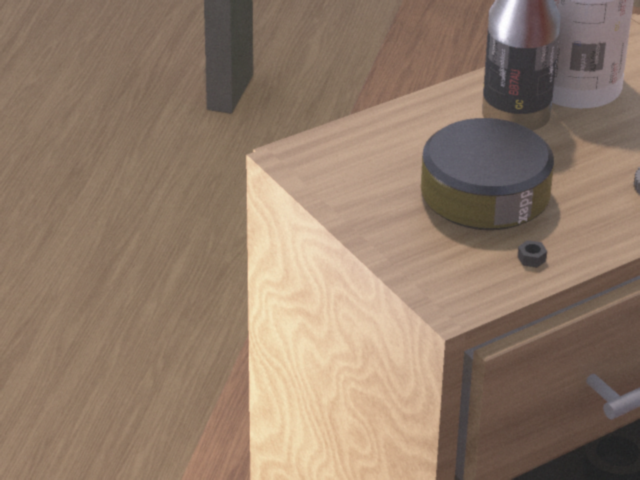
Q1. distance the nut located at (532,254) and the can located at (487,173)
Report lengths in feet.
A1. 0.2

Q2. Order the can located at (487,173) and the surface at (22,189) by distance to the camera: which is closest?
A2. can located at (487,173)

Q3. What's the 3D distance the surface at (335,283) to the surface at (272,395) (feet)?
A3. 0.6

